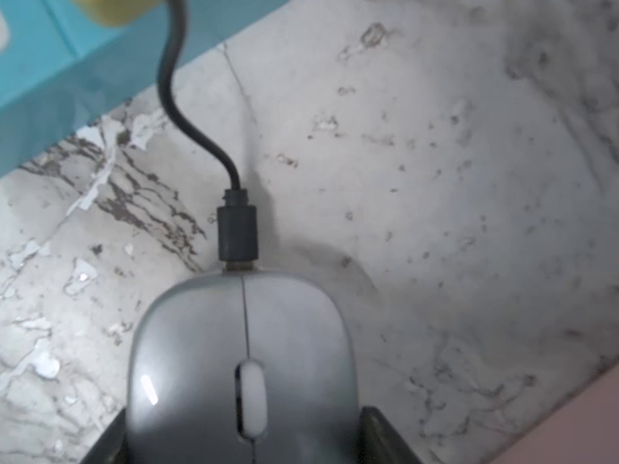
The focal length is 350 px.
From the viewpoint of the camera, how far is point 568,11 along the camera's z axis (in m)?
0.11

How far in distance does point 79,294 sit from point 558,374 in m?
0.14

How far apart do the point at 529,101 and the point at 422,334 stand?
6.7 cm

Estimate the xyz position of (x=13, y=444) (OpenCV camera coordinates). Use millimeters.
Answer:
(-84, 57, 85)

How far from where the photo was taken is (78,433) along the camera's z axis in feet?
0.29

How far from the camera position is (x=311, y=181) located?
9.7 cm

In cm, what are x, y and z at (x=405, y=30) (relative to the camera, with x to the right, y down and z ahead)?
(2.4, -4.9, 9.9)

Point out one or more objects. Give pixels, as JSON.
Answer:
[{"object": "grey oval wireless mouse", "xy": [240, 396]}, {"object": "black cable", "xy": [173, 98]}]

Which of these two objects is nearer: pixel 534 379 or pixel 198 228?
pixel 198 228

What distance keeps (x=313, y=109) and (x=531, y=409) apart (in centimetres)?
11.0

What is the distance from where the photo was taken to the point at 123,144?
0.08 m

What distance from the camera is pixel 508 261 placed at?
0.379ft

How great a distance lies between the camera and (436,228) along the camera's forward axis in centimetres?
10.9

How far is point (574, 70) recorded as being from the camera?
0.11 metres

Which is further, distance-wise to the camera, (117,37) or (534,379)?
(534,379)

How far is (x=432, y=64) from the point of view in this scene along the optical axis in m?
0.10

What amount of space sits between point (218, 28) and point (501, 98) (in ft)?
0.26

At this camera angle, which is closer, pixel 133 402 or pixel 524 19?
pixel 133 402
